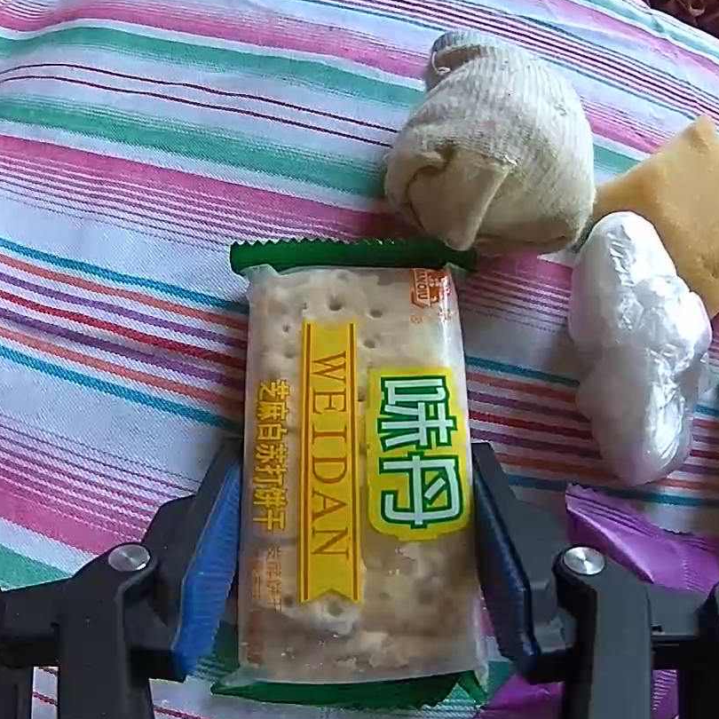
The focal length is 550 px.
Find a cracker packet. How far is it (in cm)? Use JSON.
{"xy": [359, 589], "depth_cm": 9.5}
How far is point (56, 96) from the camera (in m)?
0.165
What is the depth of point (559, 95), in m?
0.141
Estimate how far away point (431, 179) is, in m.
0.127
